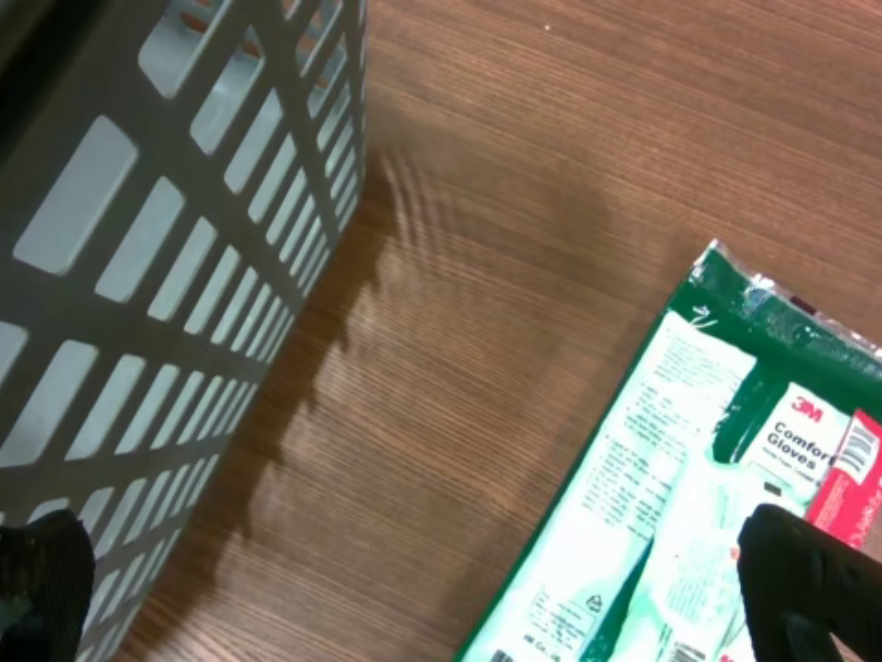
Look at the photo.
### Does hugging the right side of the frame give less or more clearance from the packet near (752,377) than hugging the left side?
Less.

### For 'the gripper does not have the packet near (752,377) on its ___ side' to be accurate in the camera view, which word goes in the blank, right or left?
Left.

